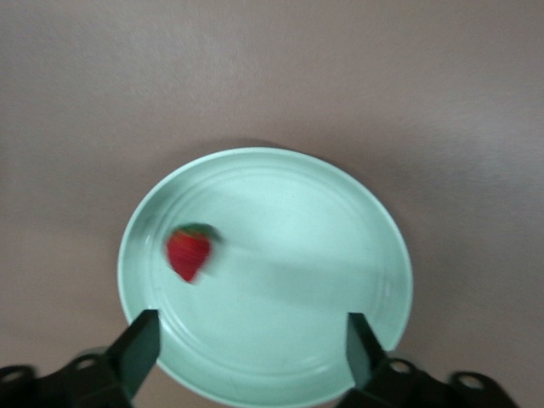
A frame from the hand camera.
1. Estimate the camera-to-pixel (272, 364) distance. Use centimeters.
25.9 cm
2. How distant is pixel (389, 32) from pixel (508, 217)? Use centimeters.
14.6 cm
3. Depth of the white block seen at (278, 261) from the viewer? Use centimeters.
not in frame
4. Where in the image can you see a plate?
(323, 255)
